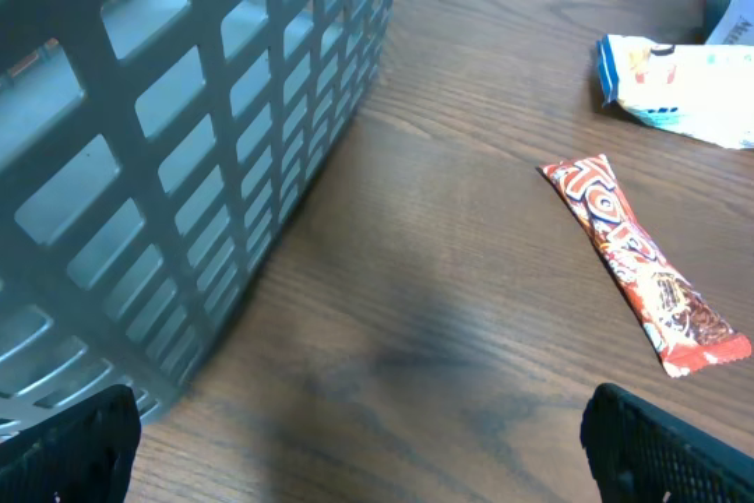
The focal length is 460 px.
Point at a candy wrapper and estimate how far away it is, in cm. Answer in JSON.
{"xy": [694, 340], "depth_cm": 27.6}
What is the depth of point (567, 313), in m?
0.297
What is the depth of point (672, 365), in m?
0.277
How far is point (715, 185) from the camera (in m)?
0.365
